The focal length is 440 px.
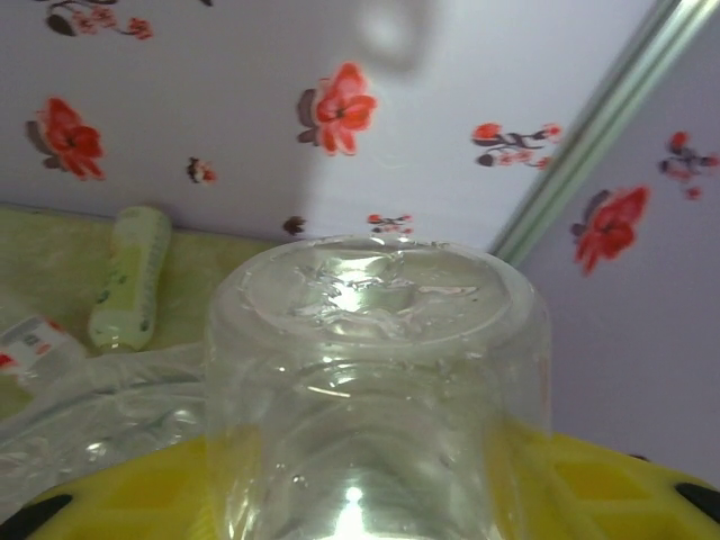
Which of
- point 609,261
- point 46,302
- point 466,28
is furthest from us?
point 46,302

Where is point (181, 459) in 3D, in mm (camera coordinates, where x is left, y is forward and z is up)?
(31, 74, -32)

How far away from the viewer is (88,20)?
1.389ft

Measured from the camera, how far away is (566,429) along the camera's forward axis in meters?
0.496

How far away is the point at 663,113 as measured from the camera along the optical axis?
1.372 feet

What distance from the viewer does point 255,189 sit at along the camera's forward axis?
1.934ft

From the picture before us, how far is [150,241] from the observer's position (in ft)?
1.761

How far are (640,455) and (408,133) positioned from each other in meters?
0.405

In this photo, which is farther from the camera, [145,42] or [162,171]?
[162,171]

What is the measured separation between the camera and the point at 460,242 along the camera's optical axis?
0.667 meters

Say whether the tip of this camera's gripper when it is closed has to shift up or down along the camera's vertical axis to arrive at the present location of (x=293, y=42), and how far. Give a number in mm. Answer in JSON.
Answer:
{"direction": "up", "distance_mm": 266}

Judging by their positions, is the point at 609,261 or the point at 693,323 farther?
the point at 609,261

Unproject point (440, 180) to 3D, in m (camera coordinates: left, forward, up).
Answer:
(-0.101, 0.574, 0.118)

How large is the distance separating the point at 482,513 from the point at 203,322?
513mm

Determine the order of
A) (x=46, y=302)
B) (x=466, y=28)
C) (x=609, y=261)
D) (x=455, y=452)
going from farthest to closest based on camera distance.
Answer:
(x=46, y=302)
(x=609, y=261)
(x=466, y=28)
(x=455, y=452)

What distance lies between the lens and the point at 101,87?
0.476 m

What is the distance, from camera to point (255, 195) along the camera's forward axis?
59.7 centimetres

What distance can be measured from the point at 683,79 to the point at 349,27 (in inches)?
12.44

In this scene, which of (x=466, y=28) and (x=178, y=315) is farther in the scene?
(x=178, y=315)

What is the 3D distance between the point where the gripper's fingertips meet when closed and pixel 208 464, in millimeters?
35

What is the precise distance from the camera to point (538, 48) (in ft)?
1.440

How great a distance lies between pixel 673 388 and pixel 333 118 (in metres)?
0.428

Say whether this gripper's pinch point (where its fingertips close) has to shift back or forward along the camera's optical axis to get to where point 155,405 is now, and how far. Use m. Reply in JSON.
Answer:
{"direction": "forward", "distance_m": 0.124}

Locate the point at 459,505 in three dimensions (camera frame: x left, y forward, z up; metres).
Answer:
(-0.019, 0.085, -0.046)

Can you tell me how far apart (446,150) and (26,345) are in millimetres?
499

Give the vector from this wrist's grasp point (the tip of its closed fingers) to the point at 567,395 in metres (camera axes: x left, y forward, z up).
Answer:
(-0.234, 0.409, -0.107)

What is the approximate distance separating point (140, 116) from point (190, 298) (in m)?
0.226
